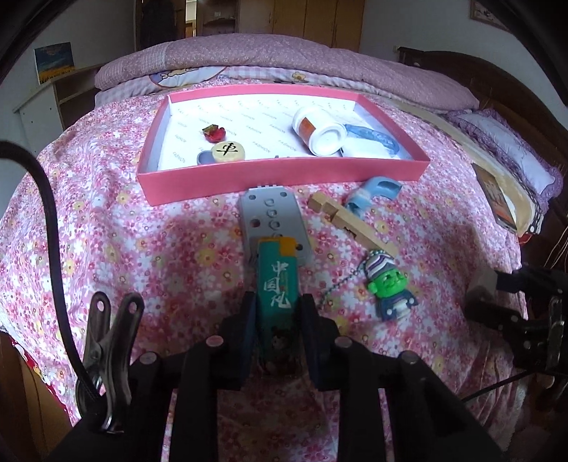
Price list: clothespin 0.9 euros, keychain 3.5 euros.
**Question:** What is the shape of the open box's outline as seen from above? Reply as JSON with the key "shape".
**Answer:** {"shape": "rectangle"}

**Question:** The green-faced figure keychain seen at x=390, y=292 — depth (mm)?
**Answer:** 122

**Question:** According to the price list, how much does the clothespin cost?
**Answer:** 0.9 euros

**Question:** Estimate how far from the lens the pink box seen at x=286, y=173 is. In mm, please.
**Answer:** 165

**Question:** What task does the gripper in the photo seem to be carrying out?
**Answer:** It seems to be picking up small items on a bed, perhaps to put them in a box.

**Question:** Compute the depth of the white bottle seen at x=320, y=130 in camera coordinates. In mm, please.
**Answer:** 181

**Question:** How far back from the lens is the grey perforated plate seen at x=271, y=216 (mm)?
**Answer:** 152

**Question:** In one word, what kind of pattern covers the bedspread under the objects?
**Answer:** Floral

